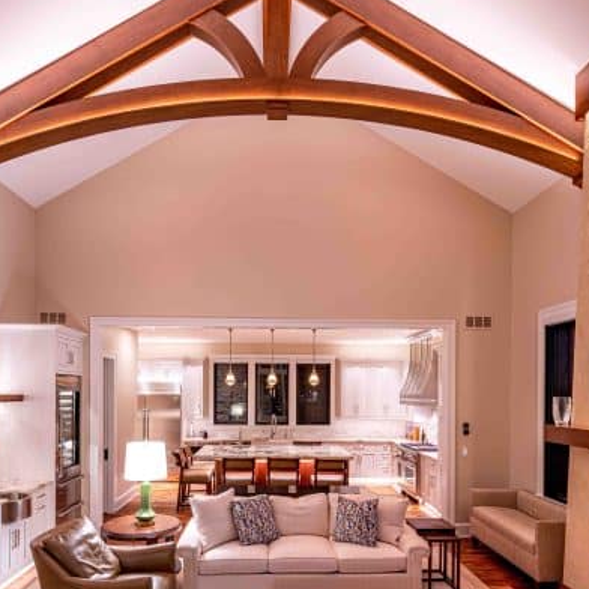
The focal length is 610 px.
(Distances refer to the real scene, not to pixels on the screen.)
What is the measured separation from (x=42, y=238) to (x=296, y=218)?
2.99 metres

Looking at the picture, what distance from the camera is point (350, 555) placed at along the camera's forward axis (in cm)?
463

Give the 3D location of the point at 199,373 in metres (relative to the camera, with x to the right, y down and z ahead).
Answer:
(-1.78, 1.52, 11.30)

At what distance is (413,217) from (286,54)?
304cm

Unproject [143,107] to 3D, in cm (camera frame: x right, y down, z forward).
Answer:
(-120, -146, 506)

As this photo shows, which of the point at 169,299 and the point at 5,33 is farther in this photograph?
the point at 169,299

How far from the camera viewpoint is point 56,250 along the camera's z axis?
287 inches

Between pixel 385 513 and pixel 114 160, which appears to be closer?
pixel 385 513

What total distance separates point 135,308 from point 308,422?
16.1 ft

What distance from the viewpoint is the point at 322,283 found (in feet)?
24.0

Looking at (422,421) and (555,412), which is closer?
(555,412)

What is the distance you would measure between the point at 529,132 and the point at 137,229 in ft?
14.6

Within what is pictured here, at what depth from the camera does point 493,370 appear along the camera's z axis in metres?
7.29

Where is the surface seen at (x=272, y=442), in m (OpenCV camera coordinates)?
(-0.38, 2.62, 10.45)

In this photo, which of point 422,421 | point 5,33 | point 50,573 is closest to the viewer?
point 50,573

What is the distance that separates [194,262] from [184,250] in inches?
7.4

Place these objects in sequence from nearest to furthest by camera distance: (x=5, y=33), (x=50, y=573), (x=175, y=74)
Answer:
(x=50, y=573)
(x=5, y=33)
(x=175, y=74)

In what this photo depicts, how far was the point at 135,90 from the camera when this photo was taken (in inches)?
196

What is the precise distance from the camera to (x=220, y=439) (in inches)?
422

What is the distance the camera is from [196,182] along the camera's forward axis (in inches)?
292

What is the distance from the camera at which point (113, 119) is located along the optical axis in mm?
5186

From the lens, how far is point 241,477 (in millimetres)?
8087

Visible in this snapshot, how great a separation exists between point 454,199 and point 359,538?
436 cm
